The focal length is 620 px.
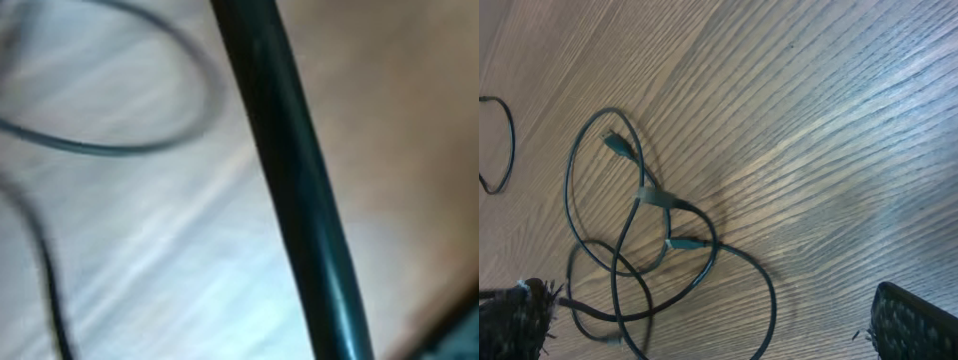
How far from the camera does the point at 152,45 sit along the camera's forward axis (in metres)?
0.335

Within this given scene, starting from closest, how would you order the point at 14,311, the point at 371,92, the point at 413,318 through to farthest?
1. the point at 14,311
2. the point at 371,92
3. the point at 413,318

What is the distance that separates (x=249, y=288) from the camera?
386mm

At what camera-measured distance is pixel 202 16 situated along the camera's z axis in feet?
1.119

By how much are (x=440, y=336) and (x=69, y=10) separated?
1.068 feet

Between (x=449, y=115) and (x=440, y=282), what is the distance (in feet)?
0.413

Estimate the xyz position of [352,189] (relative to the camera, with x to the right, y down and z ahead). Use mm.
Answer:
(73, 6, 396)

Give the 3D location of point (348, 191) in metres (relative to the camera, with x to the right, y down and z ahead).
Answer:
(0.071, 0.007, 0.396)

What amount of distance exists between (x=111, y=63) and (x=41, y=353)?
6.08 inches

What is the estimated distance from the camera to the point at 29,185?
0.331 meters

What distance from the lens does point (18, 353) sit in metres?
0.346

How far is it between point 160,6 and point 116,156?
0.260 ft

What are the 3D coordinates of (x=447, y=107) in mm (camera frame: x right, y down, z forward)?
(142, -50, 409)

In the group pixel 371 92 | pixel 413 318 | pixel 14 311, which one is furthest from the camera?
pixel 413 318

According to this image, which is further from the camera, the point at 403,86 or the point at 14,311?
the point at 403,86

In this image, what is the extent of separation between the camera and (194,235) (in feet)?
1.201

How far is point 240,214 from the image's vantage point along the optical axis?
373 millimetres

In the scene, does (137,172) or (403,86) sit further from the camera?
(403,86)

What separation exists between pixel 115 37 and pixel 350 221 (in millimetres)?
178

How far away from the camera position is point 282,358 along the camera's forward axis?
406 mm

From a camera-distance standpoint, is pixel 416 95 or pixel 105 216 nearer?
pixel 105 216

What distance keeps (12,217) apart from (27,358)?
3.00 inches

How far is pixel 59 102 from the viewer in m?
0.327
